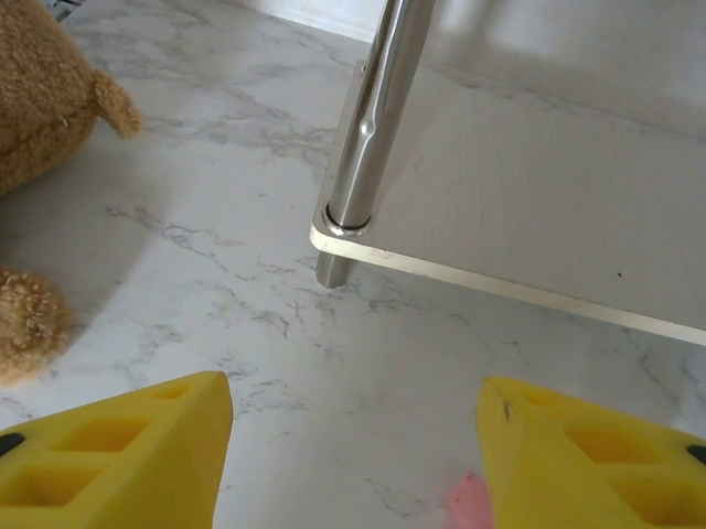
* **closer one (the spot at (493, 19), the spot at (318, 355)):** the spot at (318, 355)
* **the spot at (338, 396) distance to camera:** 263 mm
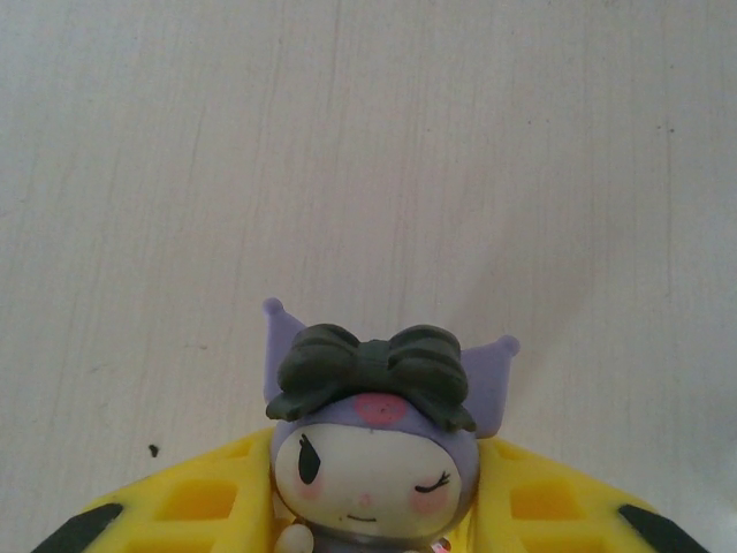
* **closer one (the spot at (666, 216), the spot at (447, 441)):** the spot at (447, 441)
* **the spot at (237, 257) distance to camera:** 115 mm
